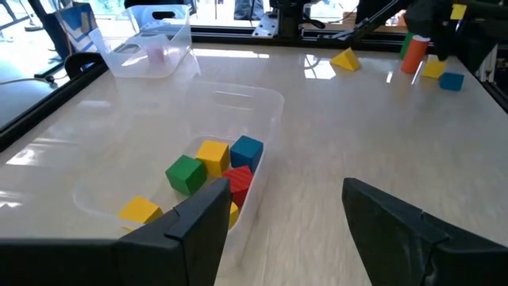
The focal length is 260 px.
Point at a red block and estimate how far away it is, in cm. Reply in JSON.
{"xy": [239, 175], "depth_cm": 26.9}
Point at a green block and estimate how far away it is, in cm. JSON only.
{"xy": [186, 173], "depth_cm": 27.3}
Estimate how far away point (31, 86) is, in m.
2.346
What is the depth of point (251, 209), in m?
0.262
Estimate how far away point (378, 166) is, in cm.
31.9
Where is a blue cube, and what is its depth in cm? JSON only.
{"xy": [246, 150], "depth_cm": 29.7}
